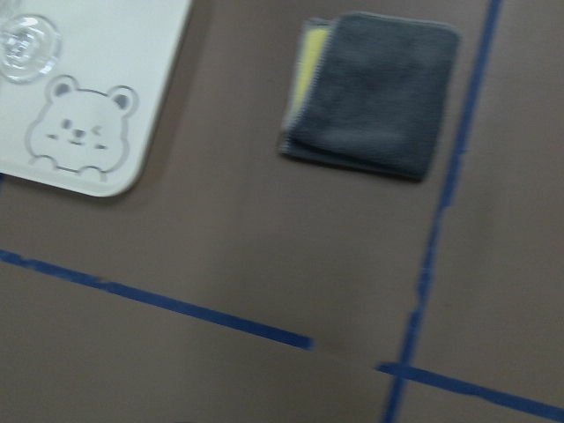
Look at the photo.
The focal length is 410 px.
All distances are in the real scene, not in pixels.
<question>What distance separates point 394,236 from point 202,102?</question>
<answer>8.0in</answer>
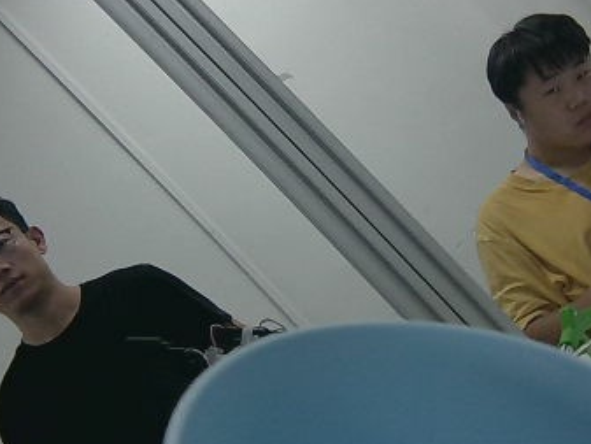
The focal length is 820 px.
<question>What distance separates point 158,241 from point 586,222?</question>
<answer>54.6in</answer>
